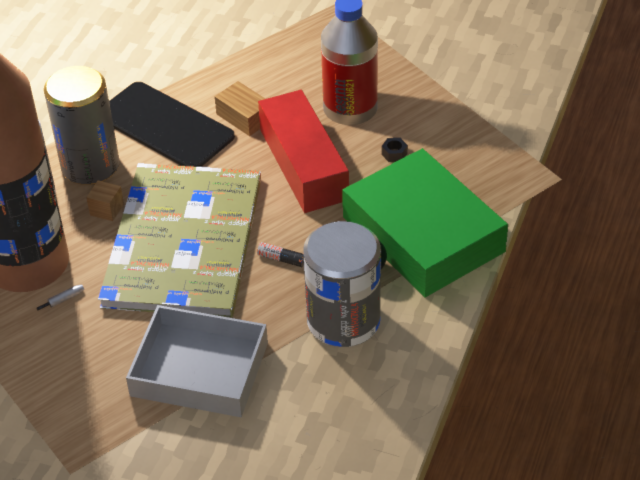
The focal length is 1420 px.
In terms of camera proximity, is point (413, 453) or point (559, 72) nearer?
point (413, 453)

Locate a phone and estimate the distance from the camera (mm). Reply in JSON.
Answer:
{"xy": [168, 125], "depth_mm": 1631}

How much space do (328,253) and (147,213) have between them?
0.873 ft

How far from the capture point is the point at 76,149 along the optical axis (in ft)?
5.038

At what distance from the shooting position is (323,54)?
1.584 metres

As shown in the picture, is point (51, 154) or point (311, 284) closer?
point (311, 284)

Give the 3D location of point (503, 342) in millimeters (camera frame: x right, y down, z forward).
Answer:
(286, 160, 2219)

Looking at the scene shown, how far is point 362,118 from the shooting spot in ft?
5.354

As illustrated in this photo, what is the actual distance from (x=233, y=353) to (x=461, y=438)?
773mm

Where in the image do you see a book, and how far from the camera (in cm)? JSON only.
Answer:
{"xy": [182, 240], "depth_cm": 149.7}

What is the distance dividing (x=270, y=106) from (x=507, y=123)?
0.897ft

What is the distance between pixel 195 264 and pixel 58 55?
1.350 feet

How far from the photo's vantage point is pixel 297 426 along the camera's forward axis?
1.346 m

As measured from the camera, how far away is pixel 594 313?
7.395 feet

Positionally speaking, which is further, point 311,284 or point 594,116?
point 594,116

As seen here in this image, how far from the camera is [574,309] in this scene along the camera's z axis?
2261mm

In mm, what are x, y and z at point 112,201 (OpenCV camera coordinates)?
(-223, -41, 1525)

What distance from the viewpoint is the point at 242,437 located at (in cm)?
133.9

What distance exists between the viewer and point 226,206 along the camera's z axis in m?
1.530
